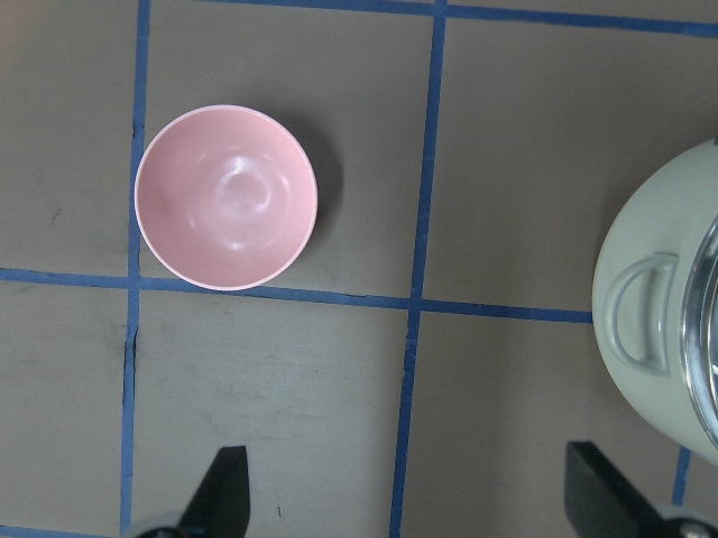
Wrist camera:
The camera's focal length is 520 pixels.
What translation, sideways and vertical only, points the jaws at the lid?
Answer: 17.6 centimetres to the right and 1.7 centimetres up to line up with the lid.
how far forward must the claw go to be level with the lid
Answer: Around 13.0 centimetres to go.
